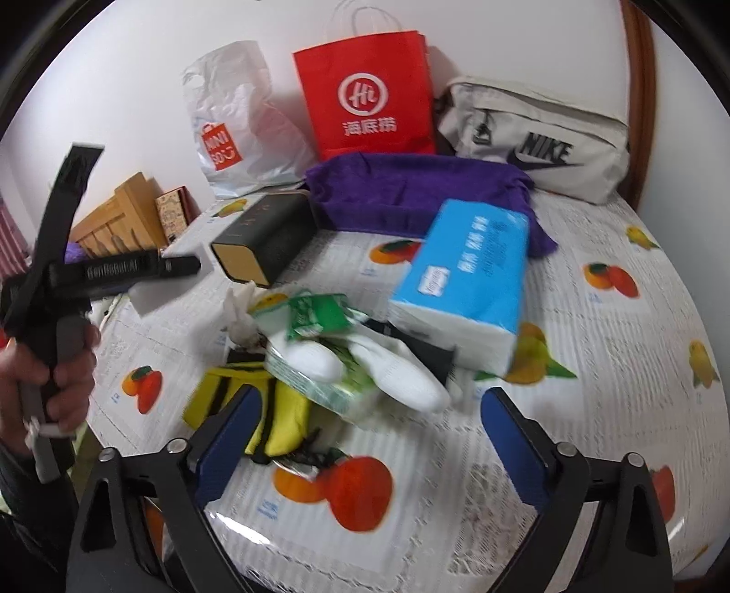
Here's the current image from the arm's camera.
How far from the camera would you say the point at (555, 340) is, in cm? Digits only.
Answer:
20.4
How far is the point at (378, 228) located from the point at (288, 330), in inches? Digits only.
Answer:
8.1
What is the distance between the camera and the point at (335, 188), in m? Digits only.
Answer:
0.440
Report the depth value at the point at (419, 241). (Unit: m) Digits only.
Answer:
0.321
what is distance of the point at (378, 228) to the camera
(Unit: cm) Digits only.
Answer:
33.5
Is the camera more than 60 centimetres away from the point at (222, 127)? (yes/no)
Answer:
no
